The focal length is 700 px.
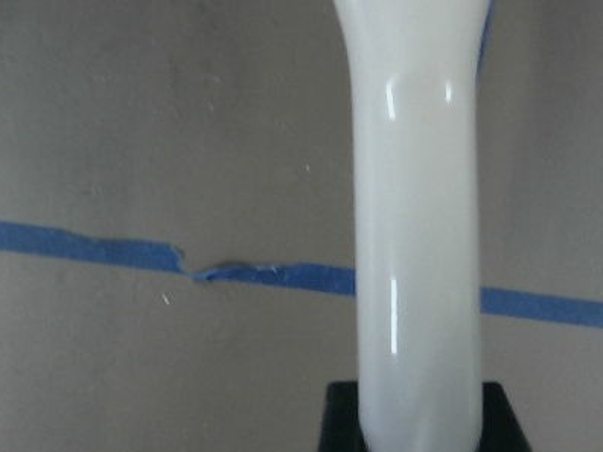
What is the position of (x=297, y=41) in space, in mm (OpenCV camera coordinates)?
(-1, -59, 221)

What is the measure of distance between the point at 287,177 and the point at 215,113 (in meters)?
0.031

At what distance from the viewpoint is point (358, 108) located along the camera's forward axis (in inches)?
5.27

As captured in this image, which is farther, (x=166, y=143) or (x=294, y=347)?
(x=294, y=347)

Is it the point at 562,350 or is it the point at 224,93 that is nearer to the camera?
the point at 224,93

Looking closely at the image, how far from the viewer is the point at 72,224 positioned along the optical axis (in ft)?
0.788

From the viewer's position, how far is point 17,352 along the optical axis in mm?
254

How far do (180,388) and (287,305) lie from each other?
0.049 m

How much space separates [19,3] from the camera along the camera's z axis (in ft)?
0.717

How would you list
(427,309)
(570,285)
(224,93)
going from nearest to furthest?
(427,309) → (224,93) → (570,285)

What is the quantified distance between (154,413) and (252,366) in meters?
0.039

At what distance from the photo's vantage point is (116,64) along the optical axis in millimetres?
224

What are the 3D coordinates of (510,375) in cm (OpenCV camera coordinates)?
(7.7, 5.5, 25.8)

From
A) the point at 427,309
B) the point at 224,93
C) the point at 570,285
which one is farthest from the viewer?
the point at 570,285

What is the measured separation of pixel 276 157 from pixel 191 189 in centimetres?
3.0

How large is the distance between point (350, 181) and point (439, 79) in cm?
11.1

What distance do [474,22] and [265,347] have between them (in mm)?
156

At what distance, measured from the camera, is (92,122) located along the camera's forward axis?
230 millimetres

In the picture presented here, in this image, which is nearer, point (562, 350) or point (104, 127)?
point (104, 127)

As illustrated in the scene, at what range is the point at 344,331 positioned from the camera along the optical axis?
0.828 ft

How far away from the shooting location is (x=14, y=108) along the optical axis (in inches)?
9.00

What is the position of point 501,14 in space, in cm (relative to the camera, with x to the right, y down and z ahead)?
(6.4, -6.8, 21.8)

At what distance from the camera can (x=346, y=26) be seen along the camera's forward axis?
134 mm
